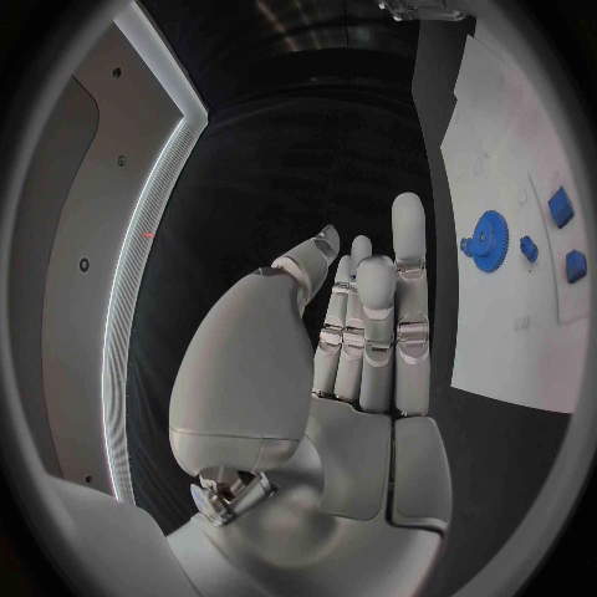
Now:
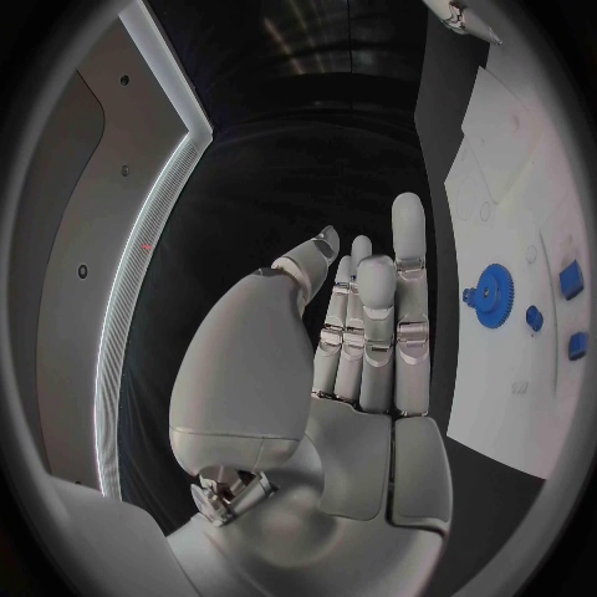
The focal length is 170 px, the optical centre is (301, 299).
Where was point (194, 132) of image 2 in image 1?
[189, 116]
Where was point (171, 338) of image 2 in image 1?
[175, 320]
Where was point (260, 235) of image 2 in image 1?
[261, 209]
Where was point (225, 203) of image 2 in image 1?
[224, 182]
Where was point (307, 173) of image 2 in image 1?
[306, 147]
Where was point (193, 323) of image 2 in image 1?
[196, 302]
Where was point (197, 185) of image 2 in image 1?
[194, 169]
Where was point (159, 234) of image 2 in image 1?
[159, 221]
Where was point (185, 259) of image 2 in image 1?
[187, 241]
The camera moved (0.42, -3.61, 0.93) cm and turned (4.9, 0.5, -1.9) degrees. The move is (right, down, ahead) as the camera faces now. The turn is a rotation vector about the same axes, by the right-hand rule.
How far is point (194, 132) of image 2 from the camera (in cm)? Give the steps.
In image 1: (189, 116)
Lens distortion: too large to triangulate
Depth ~ 105.8 cm
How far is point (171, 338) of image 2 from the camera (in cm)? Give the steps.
In image 1: (175, 320)
Lens distortion: too large to triangulate
Depth ~ 73.0 cm
